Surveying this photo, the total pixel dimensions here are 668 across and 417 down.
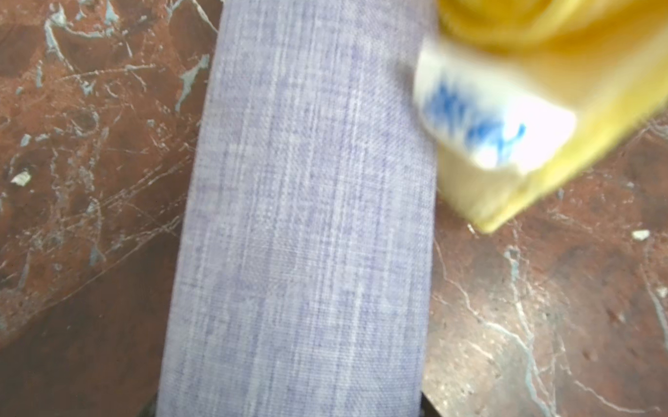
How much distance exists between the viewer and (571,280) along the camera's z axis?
11.5 centimetres

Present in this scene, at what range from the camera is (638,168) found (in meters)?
0.125

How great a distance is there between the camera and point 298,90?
2.82 inches

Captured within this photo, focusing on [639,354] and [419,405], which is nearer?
[419,405]

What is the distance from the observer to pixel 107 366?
0.093 meters

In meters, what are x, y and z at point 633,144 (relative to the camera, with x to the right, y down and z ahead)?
(0.098, -0.020, 0.126)

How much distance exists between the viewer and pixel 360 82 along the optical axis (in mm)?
74

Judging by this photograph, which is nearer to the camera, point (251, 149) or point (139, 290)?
point (251, 149)

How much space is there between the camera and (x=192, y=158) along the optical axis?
0.352 ft

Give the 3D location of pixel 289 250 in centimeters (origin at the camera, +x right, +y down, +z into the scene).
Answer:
(-1.0, 0.8, 6.7)

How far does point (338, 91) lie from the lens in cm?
7.3

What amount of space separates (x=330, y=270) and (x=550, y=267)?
8.4cm

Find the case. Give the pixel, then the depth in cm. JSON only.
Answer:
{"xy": [302, 229], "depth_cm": 6.8}

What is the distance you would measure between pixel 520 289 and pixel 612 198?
4.3cm

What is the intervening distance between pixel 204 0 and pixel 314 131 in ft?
0.280

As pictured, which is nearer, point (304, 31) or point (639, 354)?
point (304, 31)

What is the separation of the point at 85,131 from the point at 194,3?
5.9 centimetres

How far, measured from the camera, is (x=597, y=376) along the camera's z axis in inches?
4.37
